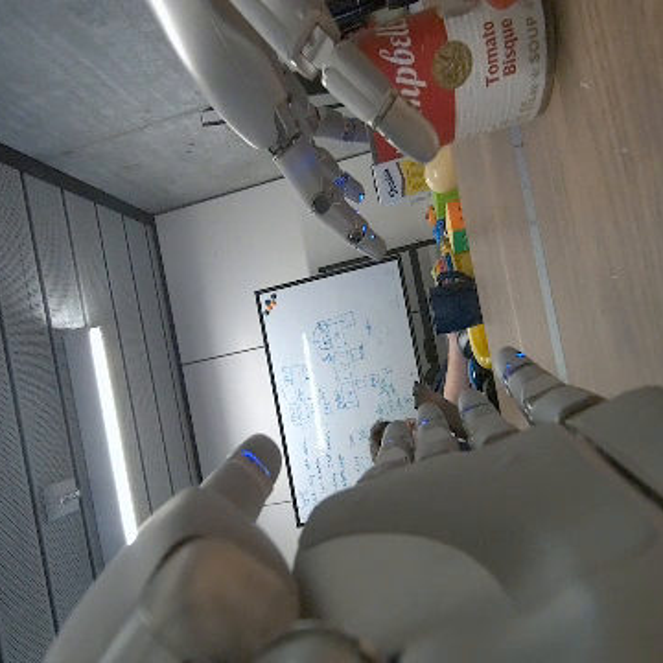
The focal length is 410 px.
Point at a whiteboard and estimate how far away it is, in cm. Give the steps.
Location: (337, 337)
Edges: (277, 405), (414, 379)
Size in the image = √((414 - 277)² + (405 - 379)²) = 139 px
Actual size ≈ 71.8 cm
Distance from the camera = focal length · actual size / size in the image = 410 · 71.8 / 139 = 211.8 cm
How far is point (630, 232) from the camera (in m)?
0.18
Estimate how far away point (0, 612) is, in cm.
130.4
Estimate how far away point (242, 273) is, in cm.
237.8
